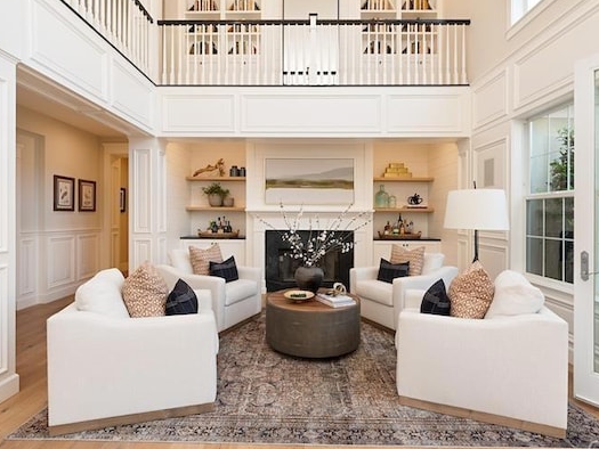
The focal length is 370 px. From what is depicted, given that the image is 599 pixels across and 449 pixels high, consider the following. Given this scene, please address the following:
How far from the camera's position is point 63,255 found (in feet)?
17.5

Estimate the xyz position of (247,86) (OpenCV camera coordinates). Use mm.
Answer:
(-673, -1792, 4771)

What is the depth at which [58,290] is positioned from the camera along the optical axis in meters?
5.23

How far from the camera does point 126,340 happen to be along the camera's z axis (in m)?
2.05

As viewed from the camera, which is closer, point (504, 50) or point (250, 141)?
point (504, 50)

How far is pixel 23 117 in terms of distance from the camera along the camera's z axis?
14.9ft

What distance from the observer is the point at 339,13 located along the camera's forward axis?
5635 mm

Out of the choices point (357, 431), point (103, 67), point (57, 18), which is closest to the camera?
point (357, 431)

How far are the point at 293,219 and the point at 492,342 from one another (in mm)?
3824

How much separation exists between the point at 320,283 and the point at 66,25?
295 centimetres

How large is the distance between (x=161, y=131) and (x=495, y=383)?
456cm

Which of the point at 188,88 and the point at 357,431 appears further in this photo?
the point at 188,88

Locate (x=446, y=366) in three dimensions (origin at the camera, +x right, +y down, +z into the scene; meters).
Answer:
(0.85, 0.82, 2.12)

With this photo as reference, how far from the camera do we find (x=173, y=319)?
214 cm

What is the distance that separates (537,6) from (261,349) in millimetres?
3836

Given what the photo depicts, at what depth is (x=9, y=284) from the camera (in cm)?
249

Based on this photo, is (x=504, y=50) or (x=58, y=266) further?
(x=58, y=266)

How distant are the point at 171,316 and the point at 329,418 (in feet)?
3.63

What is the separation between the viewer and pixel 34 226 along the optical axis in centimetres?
488

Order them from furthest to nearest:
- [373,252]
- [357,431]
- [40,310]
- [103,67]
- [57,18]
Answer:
1. [373,252]
2. [40,310]
3. [103,67]
4. [57,18]
5. [357,431]

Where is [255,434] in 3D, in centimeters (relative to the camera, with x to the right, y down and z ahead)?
(-24, 114, 204)

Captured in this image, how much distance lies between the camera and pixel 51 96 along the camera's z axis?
3.21 metres

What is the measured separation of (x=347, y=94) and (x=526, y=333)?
361cm
